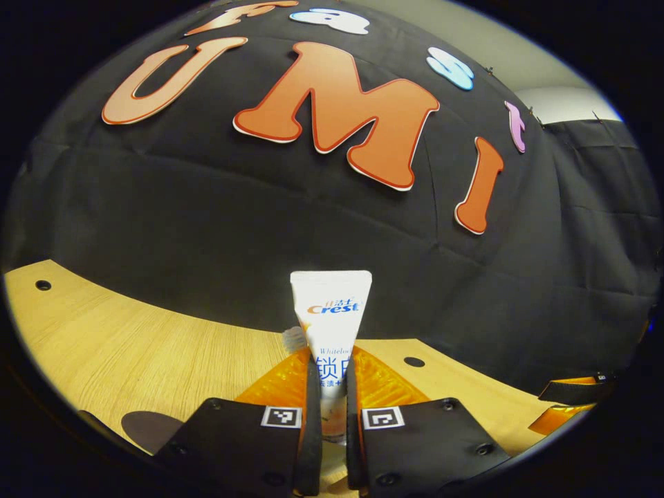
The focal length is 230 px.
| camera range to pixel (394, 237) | 0.483 m |
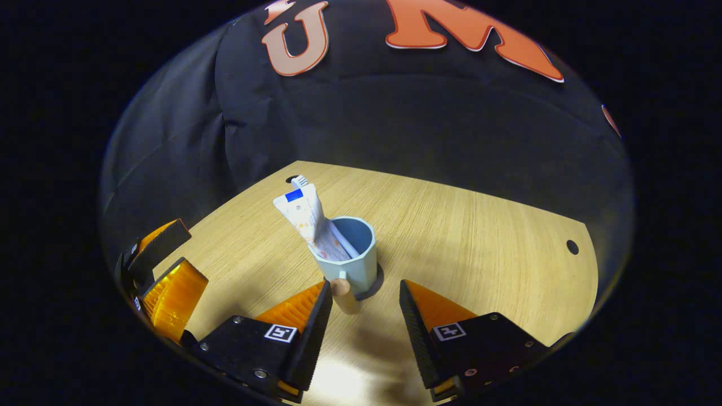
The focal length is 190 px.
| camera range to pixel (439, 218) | 0.348 m |
